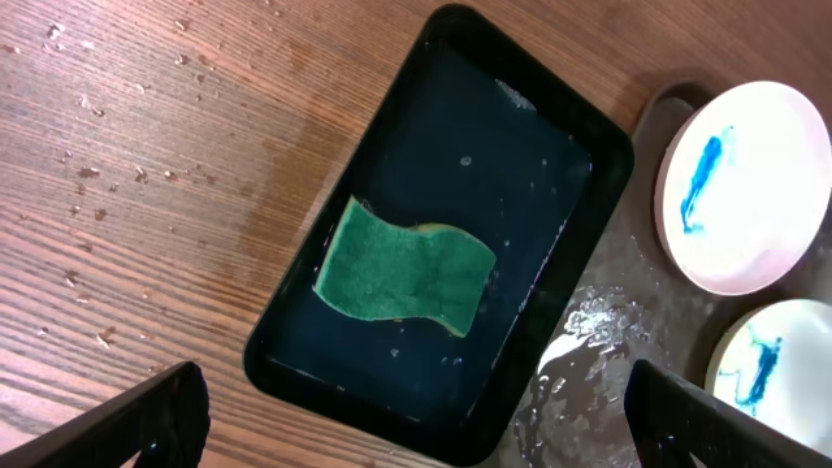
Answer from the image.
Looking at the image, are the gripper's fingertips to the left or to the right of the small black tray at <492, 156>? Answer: Left.
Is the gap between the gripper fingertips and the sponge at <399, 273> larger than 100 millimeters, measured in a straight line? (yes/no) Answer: Yes.
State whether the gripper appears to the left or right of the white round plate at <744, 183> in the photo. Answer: Left.
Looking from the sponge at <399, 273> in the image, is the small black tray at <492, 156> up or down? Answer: Up.
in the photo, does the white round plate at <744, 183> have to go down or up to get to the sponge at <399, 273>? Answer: Down.
